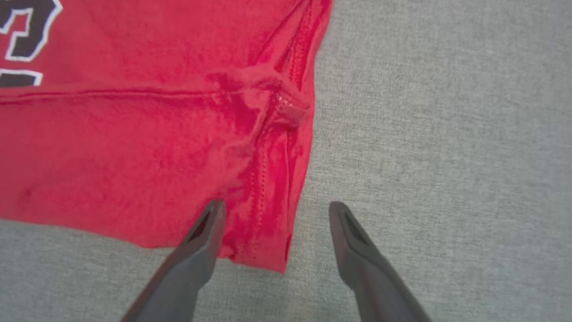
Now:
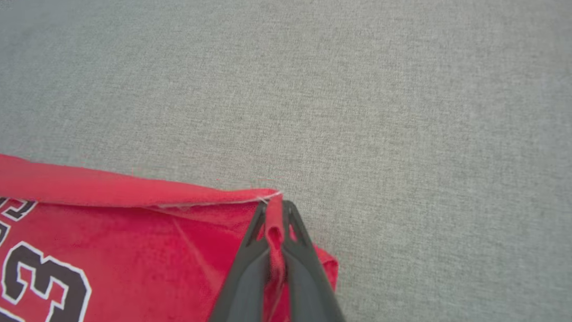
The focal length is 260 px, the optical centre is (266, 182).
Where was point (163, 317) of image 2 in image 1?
[149, 200]
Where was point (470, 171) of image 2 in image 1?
[488, 34]
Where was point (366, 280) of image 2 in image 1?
[389, 142]
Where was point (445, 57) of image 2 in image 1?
out of view
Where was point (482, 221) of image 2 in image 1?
[501, 82]
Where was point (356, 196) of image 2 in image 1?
[375, 55]
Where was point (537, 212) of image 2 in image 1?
[549, 75]
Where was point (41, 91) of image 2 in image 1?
out of view
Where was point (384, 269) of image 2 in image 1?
[408, 131]
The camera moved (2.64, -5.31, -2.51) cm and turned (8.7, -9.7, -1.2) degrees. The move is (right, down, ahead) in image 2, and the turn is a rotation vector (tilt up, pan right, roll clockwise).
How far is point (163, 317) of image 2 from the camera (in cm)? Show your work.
In image 1: (149, 200)
Lens distortion: small
With the camera's turn undone = (149, 200) rotated by (-8.7, 9.7, 1.2) degrees = (196, 236)
Parallax in y = 236 - 317 = -81 px
Pixels from centre = 236 - 182 = 54 px
Depth = (focal length * move down - pixels from centre * move ahead) / parallax = (260 * (-5.31) - 54 * (-2.51)) / (-81) = (-1380.6 - (-135.54)) / (-81) = -1245.06 / (-81) = 15.4 cm
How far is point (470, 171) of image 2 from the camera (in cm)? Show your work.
In image 1: (488, 34)
Lens distortion: too large to triangulate
Depth by eye ≈ 15.1 cm
